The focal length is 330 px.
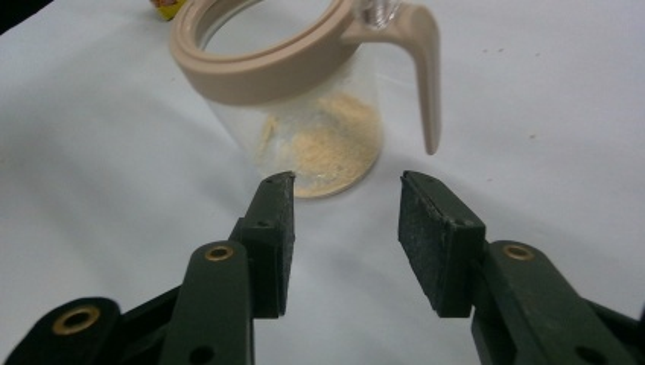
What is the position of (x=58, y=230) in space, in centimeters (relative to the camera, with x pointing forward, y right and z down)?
(22.1, -17.8, 3.3)

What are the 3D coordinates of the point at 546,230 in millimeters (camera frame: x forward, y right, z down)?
(145, 100, 21)

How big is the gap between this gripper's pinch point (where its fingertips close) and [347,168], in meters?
0.075

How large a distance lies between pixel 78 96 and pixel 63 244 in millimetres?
161

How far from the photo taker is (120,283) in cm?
18.6

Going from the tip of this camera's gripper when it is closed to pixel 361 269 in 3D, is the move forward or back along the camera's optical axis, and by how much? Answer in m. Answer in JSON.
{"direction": "forward", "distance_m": 0.044}

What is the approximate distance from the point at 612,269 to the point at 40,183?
0.355 metres

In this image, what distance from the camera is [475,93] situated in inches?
7.69

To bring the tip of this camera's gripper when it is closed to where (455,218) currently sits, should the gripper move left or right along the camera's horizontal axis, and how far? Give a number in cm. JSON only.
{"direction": "right", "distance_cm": 2.1}

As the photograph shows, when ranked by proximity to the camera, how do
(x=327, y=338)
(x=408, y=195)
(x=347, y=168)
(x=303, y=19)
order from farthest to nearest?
(x=303, y=19) > (x=347, y=168) > (x=327, y=338) > (x=408, y=195)

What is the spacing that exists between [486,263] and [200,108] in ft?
0.767

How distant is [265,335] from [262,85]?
11.1 centimetres

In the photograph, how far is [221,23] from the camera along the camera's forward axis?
15.5 centimetres

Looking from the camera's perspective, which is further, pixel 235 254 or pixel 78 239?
pixel 78 239

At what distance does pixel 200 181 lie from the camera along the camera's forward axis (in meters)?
0.213

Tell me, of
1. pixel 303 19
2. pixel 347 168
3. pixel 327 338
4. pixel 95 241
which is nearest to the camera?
pixel 327 338

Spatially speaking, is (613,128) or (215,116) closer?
(613,128)

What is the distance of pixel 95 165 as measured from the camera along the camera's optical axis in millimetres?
248

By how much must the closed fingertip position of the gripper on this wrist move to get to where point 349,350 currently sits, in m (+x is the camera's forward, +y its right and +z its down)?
(0.028, 0.003, 0.065)

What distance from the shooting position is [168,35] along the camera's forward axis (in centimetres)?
32.4

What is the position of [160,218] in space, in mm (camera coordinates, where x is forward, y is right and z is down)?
(205, -100, 22)

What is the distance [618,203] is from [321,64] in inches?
5.63

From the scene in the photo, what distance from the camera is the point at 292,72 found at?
0.112 meters

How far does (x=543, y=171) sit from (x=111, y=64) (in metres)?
0.369

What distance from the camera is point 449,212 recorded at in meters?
0.078

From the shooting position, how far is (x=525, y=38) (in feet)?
0.684

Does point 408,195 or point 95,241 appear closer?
point 408,195
